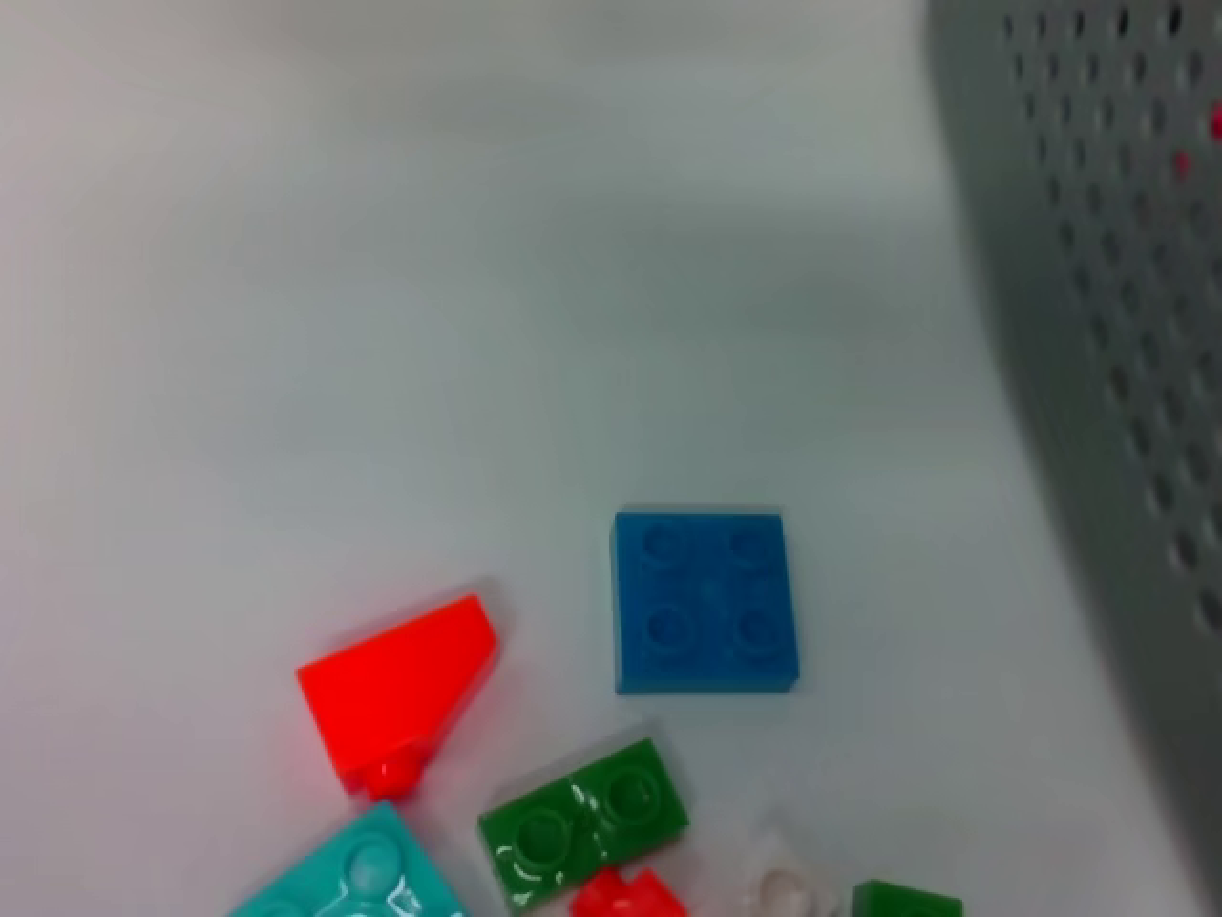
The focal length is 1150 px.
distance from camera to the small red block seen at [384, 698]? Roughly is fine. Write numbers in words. eighteen centimetres
